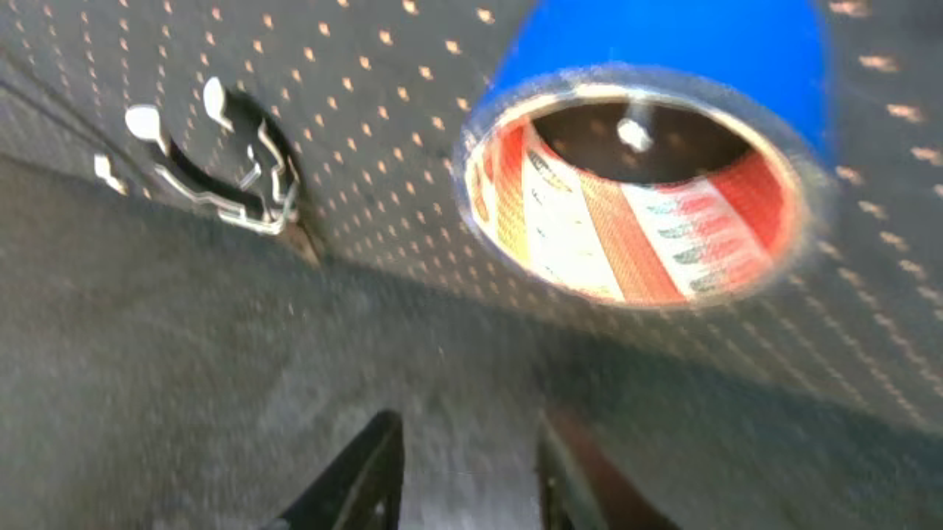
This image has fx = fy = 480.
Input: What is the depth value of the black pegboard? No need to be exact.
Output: 20 centimetres
